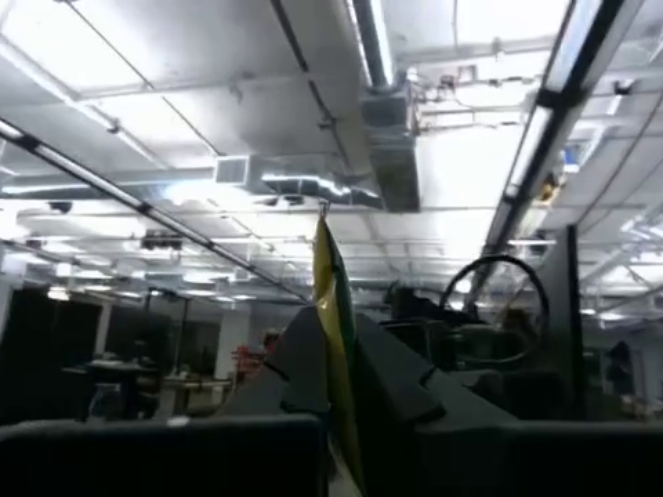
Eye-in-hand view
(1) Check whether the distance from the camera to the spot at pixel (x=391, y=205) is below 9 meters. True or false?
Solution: True
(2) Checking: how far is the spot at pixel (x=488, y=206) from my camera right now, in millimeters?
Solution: Approximately 4548 millimeters
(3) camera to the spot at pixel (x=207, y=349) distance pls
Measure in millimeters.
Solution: Approximately 5370 millimeters
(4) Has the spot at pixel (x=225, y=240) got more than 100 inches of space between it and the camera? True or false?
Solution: True
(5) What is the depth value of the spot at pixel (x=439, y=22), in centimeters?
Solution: Approximately 267.4 centimeters
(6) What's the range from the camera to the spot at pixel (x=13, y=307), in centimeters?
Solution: Approximately 520.7 centimeters
